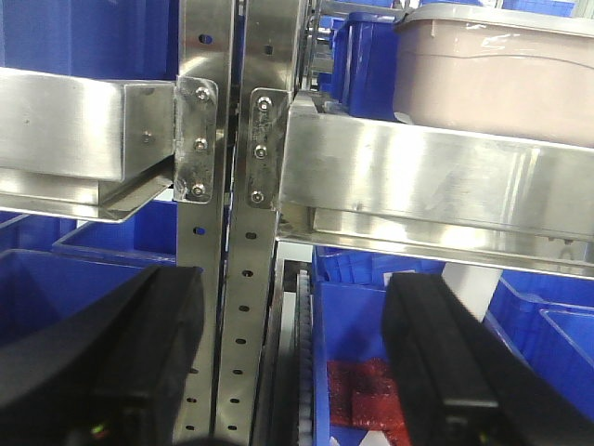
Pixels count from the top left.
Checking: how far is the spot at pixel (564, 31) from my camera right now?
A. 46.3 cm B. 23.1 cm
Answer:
A. 46.3 cm
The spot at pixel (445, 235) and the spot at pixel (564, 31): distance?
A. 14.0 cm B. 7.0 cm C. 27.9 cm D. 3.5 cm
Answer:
C. 27.9 cm
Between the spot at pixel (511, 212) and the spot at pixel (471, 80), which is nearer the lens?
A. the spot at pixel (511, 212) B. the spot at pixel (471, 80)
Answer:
A. the spot at pixel (511, 212)
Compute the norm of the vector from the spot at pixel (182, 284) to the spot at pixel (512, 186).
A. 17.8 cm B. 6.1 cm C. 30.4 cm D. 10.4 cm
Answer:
C. 30.4 cm
